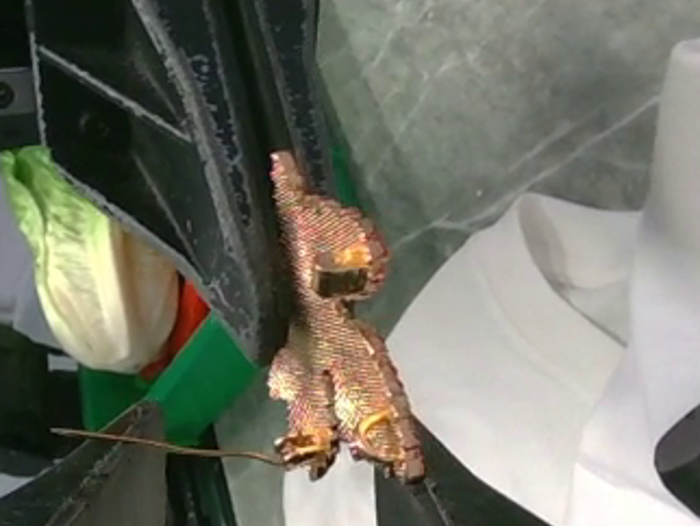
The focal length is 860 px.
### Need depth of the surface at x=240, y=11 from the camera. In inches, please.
5.3 inches from the camera.

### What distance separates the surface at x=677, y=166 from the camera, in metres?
The camera is 0.174 metres from the surface at x=677, y=166.

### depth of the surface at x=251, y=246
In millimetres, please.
Roughly 124 millimetres.

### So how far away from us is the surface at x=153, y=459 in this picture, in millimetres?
Roughly 131 millimetres from the viewpoint.

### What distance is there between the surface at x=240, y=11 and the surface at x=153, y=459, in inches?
Just about 2.8 inches.

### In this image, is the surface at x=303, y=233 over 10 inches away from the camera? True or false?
False.

